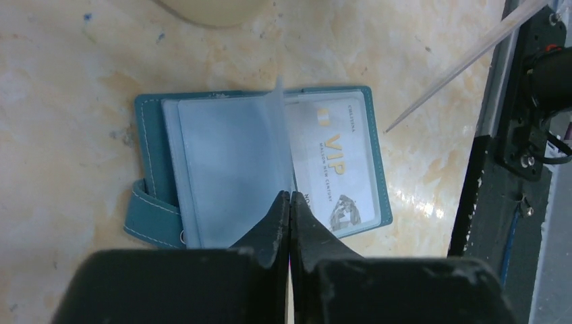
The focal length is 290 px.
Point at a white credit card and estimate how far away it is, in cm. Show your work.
Pixel: (330, 144)
Edge pixels: (323, 94), (344, 235)
Apparent span = sqrt((344 - 323)^2 + (235 - 94)^2) = 143 px
Real span: about 9.4 cm
Distance = focal length * real span / apparent span = 290 * 9.4 / 143 = 19.1 cm
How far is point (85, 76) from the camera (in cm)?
14.3
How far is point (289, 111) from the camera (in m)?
0.183
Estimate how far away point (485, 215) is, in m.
0.279
